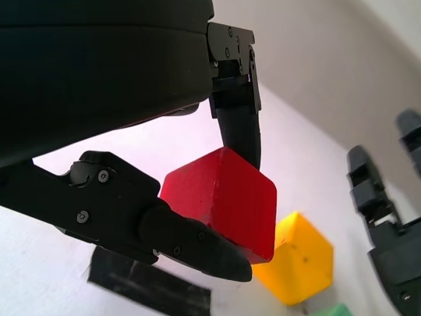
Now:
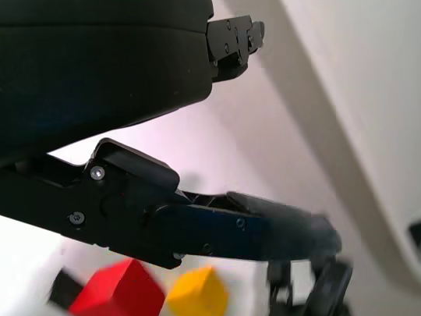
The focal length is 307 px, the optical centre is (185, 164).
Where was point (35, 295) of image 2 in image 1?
[85, 274]
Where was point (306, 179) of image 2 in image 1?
[391, 96]
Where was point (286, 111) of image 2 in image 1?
[342, 18]
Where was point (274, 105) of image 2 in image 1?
[325, 16]
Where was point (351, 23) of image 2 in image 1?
out of view
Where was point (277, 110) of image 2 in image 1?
[329, 21]
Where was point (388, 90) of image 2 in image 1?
out of view
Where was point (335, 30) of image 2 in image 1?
out of view
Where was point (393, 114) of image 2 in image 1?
out of view
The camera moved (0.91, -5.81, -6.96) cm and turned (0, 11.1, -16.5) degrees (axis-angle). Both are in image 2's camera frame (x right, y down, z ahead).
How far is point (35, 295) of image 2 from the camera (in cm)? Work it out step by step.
Same point in image 1: (85, 274)
Lens distortion: small
With the camera's turn undone = (85, 274) rotated by (0, -11.1, 16.5) degrees = (-17, 240)
Disparity in y = 240 - 295 = -55 px
Pixels from centre = 240 - 164 = 76 px
Depth = (focal length × move down - pixels from centre × move ahead) / disparity = (307 × (-5.81) - 76 × (-6.96)) / (-55) = (-1783.67 - (-528.96)) / (-55) = -1254.71 / (-55) = 22.8 cm
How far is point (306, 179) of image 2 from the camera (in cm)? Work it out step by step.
Same point in image 1: (391, 96)
Lens distortion: small
With the camera's turn undone = (391, 96) rotated by (0, -11.1, 16.5) degrees = (324, 150)
Disparity in y = 150 - 179 = -29 px
Pixels from centre = 150 - 164 = -14 px
Depth = (focal length × move down - pixels from centre × move ahead) / disparity = (307 × (-5.81) - (-14) × (-6.96)) / (-29) = (-1783.67 - 97.44) / (-29) = -1881.11 / (-29) = 64.9 cm
